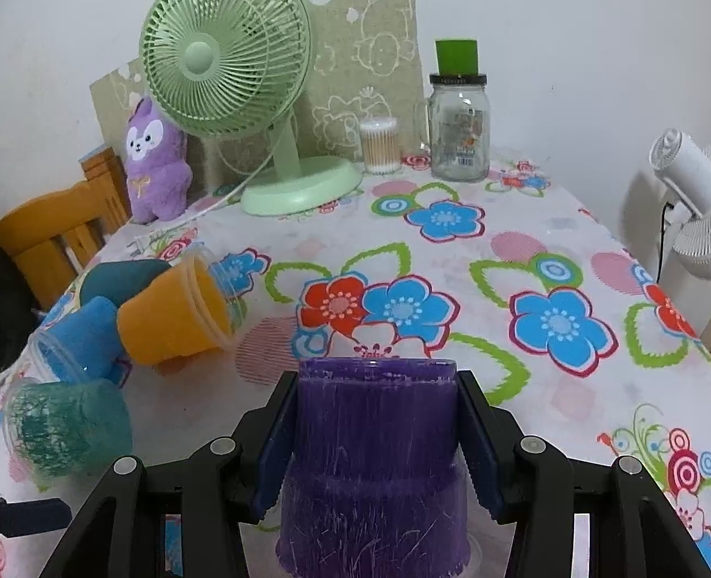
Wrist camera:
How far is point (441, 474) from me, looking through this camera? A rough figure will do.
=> 0.08 m
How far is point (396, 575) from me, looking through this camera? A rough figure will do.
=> 0.07 m
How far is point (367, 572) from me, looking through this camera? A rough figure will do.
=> 0.07 m
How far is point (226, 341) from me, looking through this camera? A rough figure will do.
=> 0.22 m
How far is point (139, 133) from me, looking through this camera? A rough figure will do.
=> 0.43 m
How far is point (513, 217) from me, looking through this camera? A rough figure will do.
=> 0.33 m
